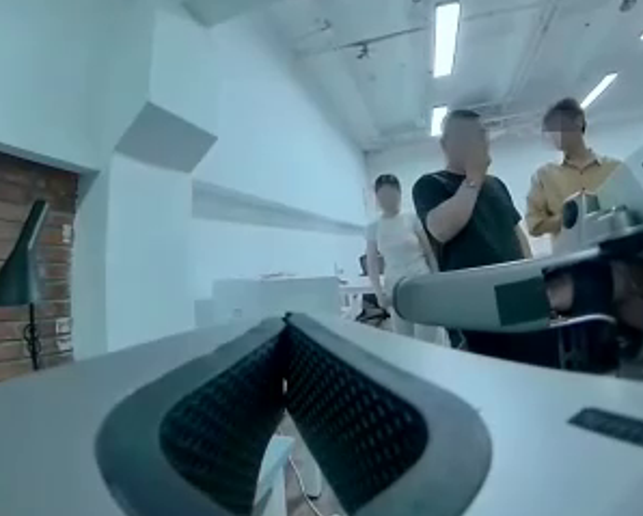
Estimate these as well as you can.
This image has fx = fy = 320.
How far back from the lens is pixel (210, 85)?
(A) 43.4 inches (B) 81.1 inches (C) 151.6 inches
(A)
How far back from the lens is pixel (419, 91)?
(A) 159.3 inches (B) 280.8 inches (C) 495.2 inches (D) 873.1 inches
(A)
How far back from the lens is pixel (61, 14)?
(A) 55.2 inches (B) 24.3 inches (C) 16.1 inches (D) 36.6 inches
(B)
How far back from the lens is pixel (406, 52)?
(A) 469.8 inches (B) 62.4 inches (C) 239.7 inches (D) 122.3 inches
(D)
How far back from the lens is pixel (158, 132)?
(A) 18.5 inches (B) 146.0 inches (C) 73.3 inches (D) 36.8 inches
(D)
